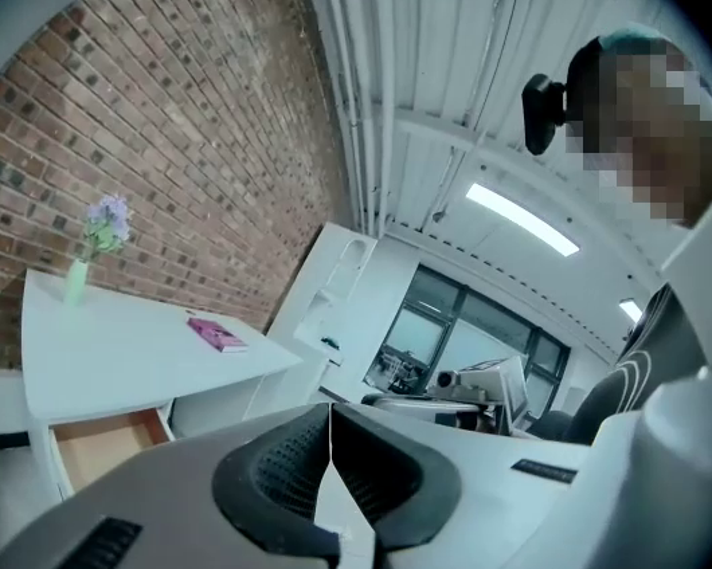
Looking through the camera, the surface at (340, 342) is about 3.08 m away.
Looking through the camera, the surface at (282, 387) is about 1.80 m away.
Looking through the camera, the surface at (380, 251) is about 3.59 m away.
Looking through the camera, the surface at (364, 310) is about 3.25 m away.
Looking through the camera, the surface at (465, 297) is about 3.82 m away.
